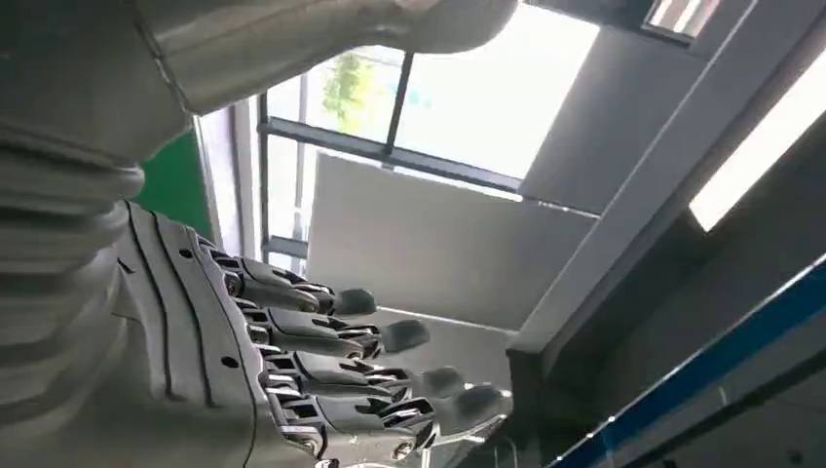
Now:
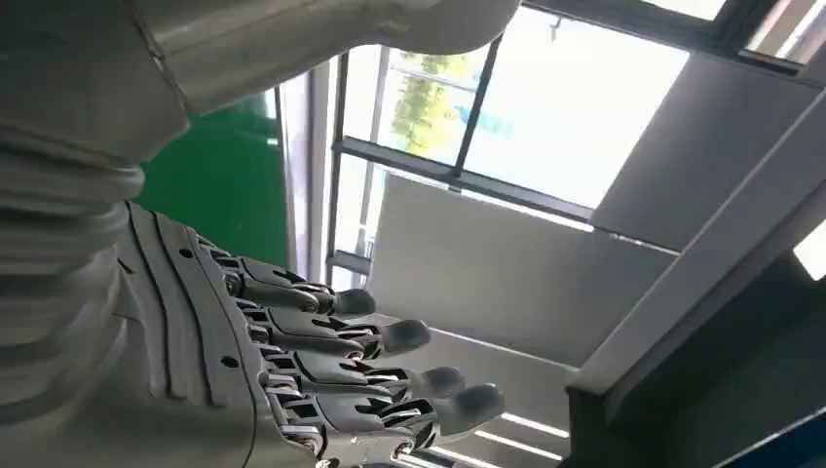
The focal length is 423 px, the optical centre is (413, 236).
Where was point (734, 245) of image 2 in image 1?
[645, 206]
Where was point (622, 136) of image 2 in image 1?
[543, 109]
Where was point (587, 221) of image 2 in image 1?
[517, 191]
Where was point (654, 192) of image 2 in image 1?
[574, 161]
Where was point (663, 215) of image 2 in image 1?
[584, 182]
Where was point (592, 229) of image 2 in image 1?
[521, 199]
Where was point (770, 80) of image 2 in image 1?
[667, 53]
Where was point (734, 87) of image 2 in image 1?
[638, 59]
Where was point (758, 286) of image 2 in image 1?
[665, 242]
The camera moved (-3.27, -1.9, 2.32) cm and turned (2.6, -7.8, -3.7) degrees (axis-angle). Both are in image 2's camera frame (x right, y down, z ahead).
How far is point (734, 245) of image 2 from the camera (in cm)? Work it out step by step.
Match in image 1: (645, 206)
Lens distortion: small
With the camera's turn undone = (645, 206) rotated by (-2.6, 7.8, 3.7) degrees = (727, 242)
Shift in x = 727 - 734 = -7 px, too small to triangulate
Depth ≈ 225.6 cm
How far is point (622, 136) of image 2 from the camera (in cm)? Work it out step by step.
Match in image 1: (543, 109)
Lens distortion: small
With the camera's turn undone = (543, 109) rotated by (-2.6, 7.8, 3.7) degrees = (615, 134)
Shift in x = 615 - 622 = -7 px, too small to triangulate
Depth ≈ 222.7 cm
